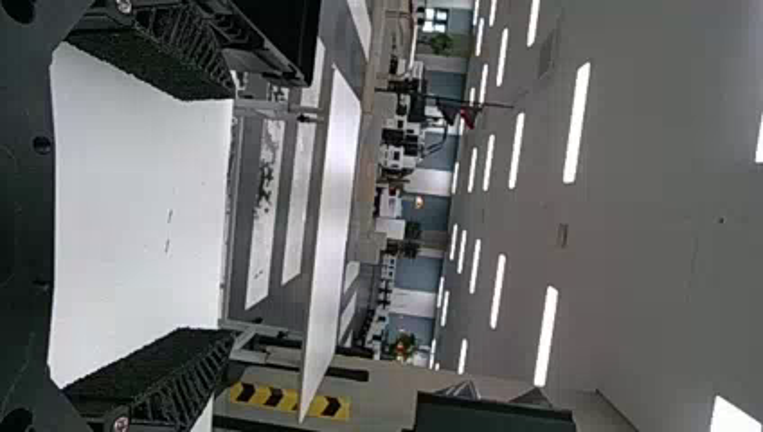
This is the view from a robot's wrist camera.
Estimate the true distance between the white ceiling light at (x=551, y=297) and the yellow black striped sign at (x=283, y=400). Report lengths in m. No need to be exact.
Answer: ~3.06 meters
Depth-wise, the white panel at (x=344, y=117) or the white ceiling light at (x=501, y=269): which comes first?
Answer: the white panel
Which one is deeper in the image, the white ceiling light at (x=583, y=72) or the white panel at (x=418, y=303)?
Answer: the white panel
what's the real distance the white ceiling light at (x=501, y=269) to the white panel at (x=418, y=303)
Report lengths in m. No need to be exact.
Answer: ~6.77 meters
